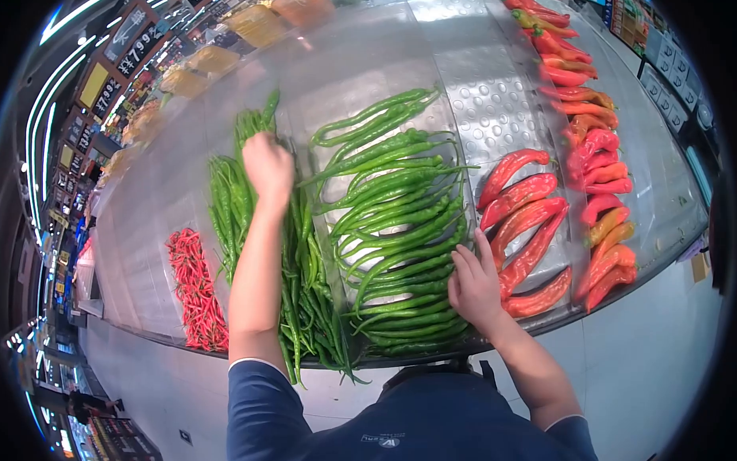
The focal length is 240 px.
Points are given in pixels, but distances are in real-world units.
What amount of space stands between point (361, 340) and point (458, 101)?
562 millimetres

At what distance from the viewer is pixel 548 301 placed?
405 millimetres

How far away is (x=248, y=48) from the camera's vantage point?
502 millimetres

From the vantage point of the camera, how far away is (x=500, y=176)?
41.0 centimetres

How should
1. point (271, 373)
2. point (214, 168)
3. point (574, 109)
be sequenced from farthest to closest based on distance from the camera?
1. point (214, 168)
2. point (574, 109)
3. point (271, 373)

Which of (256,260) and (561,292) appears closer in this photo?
(256,260)

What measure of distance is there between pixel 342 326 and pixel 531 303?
40.5cm

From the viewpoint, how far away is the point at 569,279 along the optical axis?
0.391 m

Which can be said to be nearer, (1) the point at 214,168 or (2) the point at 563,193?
(2) the point at 563,193

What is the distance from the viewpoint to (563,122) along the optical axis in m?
0.329

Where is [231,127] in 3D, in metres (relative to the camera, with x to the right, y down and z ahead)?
(-0.368, -0.279, 0.537)

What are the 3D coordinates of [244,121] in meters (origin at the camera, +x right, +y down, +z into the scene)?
(-0.304, -0.272, 0.502)

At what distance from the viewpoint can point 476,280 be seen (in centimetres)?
34.3

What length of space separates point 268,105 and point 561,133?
0.650 meters

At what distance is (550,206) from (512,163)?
0.118 meters

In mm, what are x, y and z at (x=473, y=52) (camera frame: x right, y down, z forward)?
(239, -397, 396)

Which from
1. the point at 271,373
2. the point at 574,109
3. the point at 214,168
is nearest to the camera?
the point at 271,373

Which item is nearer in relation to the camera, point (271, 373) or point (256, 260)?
point (271, 373)

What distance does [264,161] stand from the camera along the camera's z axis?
34.6cm

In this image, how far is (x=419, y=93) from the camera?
416mm

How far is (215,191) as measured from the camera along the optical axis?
0.551 m

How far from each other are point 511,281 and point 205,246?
78.9 centimetres

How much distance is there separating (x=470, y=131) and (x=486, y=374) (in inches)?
24.56
